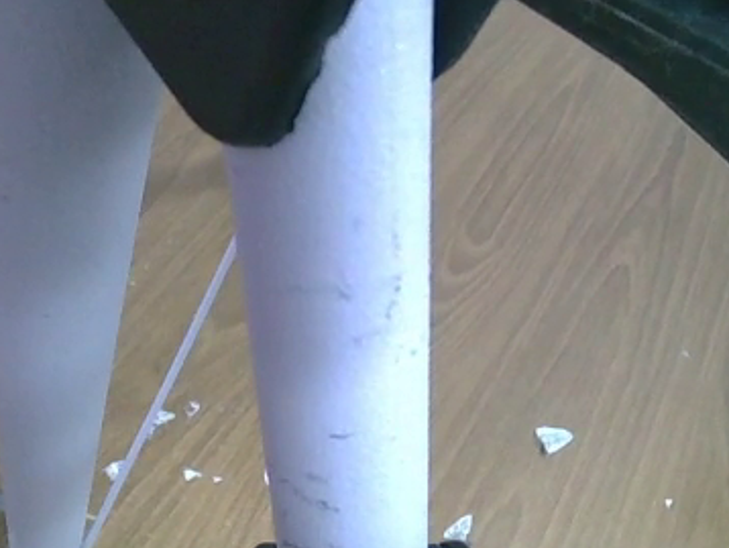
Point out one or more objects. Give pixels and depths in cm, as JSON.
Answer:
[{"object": "white tube", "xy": [353, 420], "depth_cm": 6.1}]

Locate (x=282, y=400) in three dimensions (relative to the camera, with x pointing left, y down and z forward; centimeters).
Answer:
(0.6, 1.0, 6.2)

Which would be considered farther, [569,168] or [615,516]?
[569,168]

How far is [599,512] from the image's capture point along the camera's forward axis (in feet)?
1.096

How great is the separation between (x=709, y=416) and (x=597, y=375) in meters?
0.062

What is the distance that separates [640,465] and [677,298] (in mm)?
106

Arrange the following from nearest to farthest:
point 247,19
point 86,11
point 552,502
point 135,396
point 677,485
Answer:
1. point 247,19
2. point 86,11
3. point 135,396
4. point 552,502
5. point 677,485

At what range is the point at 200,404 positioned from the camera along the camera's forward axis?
0.986ft

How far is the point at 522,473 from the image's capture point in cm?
33.2

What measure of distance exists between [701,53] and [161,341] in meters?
0.262

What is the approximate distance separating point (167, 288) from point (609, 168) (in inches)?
10.48

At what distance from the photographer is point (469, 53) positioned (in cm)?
47.1

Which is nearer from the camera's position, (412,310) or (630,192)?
(412,310)

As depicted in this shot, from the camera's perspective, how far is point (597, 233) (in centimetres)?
42.5

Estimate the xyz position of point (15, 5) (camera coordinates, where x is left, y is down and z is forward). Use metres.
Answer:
(0.030, -0.023, 0.069)

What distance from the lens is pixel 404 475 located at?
0.066 m

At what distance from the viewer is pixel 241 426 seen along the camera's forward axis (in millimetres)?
301

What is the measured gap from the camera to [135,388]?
11.63 inches
